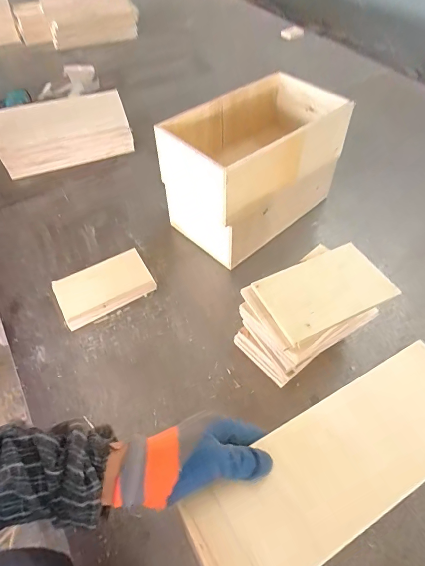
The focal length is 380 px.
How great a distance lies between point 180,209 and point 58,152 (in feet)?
1.39

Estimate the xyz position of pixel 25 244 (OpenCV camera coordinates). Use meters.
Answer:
(-0.446, -0.092, 0.900)

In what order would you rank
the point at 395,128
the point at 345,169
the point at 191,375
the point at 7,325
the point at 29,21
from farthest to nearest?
the point at 29,21, the point at 395,128, the point at 345,169, the point at 7,325, the point at 191,375

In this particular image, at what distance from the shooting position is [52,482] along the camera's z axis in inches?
13.17

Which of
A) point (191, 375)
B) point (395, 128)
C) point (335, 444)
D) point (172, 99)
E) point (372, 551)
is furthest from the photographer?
point (172, 99)

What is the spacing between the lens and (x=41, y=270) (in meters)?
0.86

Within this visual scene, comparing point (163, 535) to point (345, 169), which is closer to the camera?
point (163, 535)

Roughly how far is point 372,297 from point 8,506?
0.49m

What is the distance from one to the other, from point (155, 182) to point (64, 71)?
772 mm

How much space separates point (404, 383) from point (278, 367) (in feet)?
0.72

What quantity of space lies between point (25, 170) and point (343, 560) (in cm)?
108.4

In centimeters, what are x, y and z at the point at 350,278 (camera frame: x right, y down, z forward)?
(20.5, -0.6, 56.2)

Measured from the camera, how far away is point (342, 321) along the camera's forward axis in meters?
0.53

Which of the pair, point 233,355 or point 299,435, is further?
point 233,355

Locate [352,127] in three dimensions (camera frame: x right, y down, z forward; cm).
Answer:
(42.1, -46.9, 113.9)

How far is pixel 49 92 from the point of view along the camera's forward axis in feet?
4.28

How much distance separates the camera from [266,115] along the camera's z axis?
34.24 inches

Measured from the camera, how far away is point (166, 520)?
1.757 feet

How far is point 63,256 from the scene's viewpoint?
0.88m

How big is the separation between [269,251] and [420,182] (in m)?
0.51

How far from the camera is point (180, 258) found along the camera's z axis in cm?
84.8

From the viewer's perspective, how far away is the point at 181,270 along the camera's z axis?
0.82 metres
